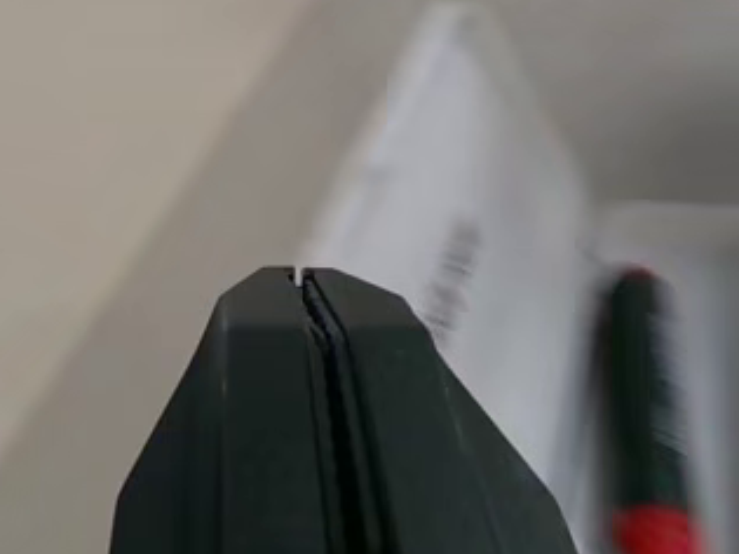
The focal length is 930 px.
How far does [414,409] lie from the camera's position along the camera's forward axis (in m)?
0.070

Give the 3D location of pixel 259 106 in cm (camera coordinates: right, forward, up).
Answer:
(-5.4, 44.2, 8.2)

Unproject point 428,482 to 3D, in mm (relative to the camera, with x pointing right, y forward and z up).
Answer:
(4, 65, -14)

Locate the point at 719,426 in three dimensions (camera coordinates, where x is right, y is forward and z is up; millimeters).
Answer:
(91, 260, -39)

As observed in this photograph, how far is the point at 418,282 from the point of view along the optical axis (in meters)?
0.212

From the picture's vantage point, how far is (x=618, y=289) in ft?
0.928

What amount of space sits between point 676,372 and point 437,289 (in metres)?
0.089

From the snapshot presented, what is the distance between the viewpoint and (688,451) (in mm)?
252

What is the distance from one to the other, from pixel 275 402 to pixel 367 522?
0.011 metres

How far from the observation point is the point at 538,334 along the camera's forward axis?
0.261 metres

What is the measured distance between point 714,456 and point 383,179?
117mm

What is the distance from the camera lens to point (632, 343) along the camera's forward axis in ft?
0.874

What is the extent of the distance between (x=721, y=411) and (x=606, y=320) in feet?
0.126

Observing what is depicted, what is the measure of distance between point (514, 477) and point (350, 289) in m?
0.024

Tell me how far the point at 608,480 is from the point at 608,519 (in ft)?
0.037

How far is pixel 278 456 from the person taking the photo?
65 mm

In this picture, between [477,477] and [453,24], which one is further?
[453,24]

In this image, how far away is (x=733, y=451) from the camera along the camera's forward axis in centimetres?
25.4

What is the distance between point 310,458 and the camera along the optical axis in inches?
2.58
